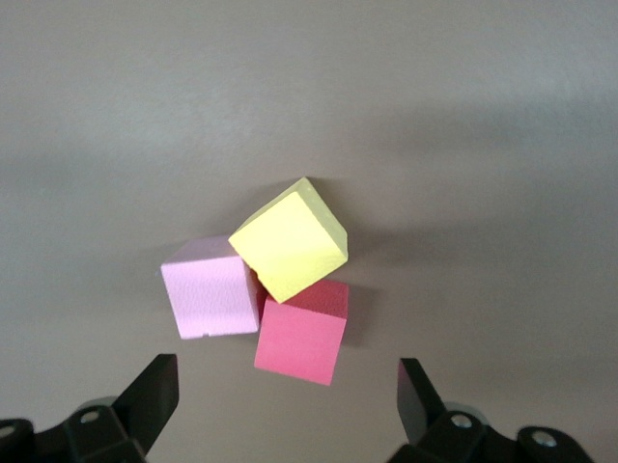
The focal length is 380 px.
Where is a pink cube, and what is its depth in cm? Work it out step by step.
Location: (301, 333)
Edges: (262, 316), (342, 336)
Size in the image = √((342 − 262)² + (336 − 316)²) = 82 px
Physical size ≈ 6.0 cm
Distance from the camera = focal length × physical size ÷ size in the image = 380 × 6.0 ÷ 82 = 27.8 cm
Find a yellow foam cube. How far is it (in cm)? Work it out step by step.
Location: (293, 241)
Edges: (264, 205), (319, 279)
Size in the image = √((319 − 264)² + (279 − 205)²) = 92 px
Physical size ≈ 6.3 cm
Distance from the camera = focal length × physical size ÷ size in the image = 380 × 6.3 ÷ 92 = 26.0 cm
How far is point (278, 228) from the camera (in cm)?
25.0
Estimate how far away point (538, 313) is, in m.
0.32
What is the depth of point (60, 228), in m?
0.33
